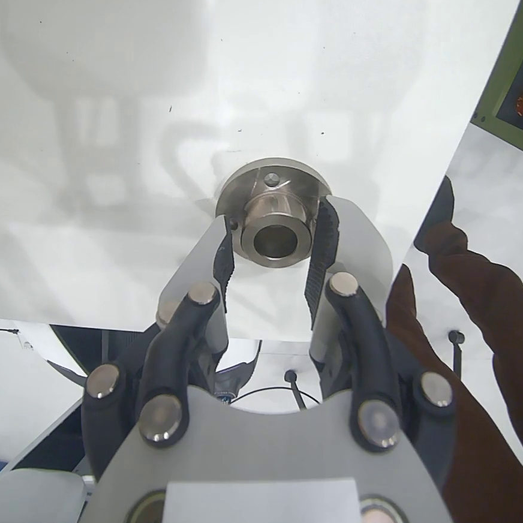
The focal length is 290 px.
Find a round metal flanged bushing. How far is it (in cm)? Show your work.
Pixel: (270, 201)
Edge pixels: (252, 260), (287, 159)
Size in pixels = √((287 − 252)² + (260 − 159)²) = 107 px
Physical size ≈ 4.8 cm
Depth = focal length × physical size ÷ size in pixels = 290 × 4.8 ÷ 107 = 13.0 cm
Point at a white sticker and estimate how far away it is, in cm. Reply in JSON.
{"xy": [304, 514], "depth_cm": 4.4}
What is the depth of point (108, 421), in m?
0.063
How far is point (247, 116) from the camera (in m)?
0.111
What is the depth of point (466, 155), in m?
0.757
